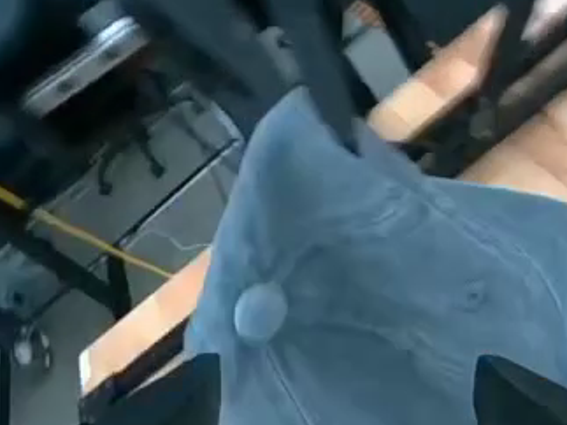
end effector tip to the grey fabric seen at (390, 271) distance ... 1.9 inches
